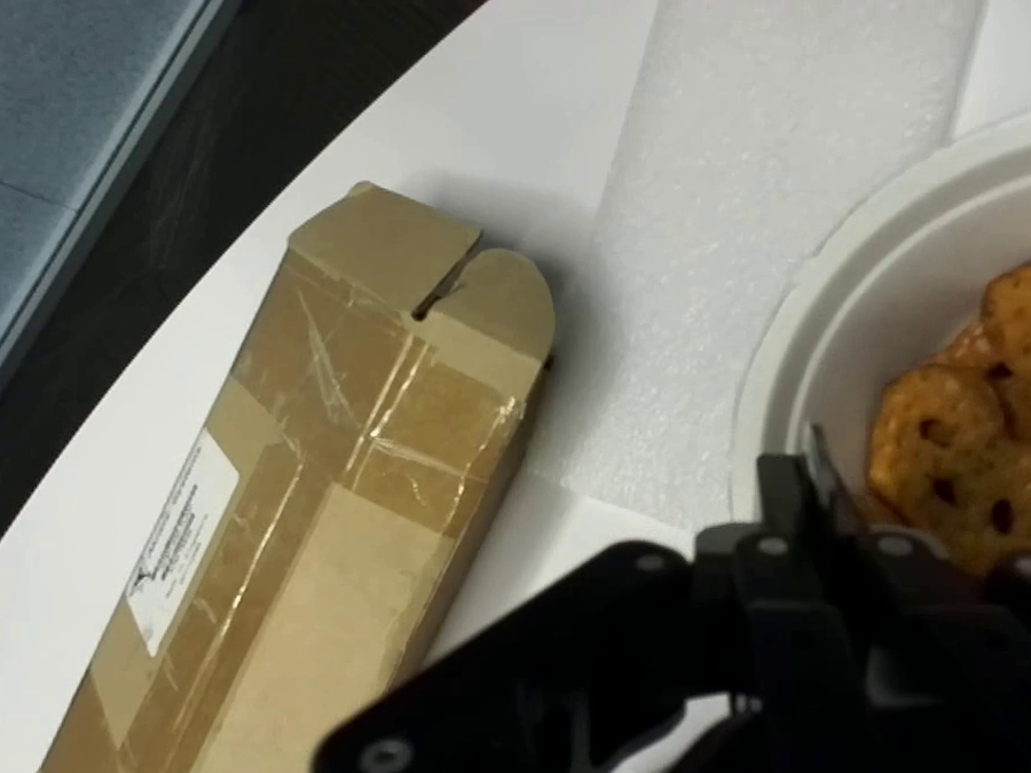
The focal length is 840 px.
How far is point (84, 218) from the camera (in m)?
2.249
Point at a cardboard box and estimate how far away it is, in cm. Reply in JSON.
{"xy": [354, 459], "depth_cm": 25.8}
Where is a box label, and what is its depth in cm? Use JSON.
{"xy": [206, 482], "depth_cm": 32.2}
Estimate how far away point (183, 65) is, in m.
2.142
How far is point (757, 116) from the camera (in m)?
0.277
